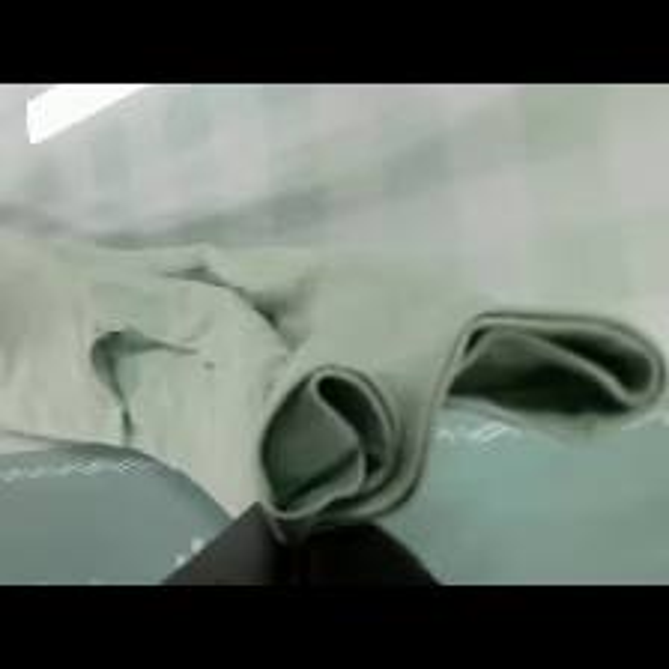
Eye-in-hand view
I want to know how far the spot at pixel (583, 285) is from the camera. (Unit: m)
0.343m
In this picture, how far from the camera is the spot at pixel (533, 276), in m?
0.356m
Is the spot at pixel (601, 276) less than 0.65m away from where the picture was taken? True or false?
true
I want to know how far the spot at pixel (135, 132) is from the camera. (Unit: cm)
50.6cm
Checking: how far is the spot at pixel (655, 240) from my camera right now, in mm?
325mm
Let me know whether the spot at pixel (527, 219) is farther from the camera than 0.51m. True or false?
false
